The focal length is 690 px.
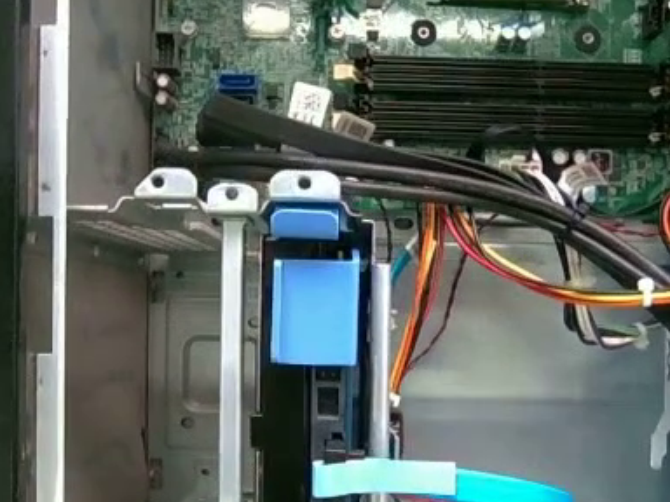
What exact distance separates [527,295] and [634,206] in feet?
0.20

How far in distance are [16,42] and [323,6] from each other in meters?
0.18

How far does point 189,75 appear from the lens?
0.32 metres

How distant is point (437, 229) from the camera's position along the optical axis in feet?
0.85

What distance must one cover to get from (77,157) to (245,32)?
12.1 cm

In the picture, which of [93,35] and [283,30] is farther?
[283,30]

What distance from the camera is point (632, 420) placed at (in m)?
0.32

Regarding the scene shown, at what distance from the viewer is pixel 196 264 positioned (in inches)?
12.82

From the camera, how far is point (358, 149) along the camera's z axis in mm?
246

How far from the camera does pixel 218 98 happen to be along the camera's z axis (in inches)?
10.13

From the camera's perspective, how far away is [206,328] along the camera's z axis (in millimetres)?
324

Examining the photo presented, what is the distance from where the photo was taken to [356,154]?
0.25 m

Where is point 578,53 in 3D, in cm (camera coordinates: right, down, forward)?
(11.0, -8.9, 31.7)

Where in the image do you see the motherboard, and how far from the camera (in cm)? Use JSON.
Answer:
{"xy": [498, 18], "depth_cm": 31.9}

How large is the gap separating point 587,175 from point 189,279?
18.5 centimetres

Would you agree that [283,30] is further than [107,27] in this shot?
Yes

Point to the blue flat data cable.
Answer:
(438,490)

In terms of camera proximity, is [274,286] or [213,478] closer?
[274,286]

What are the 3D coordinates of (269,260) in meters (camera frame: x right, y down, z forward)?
(-0.016, 0.003, 0.176)
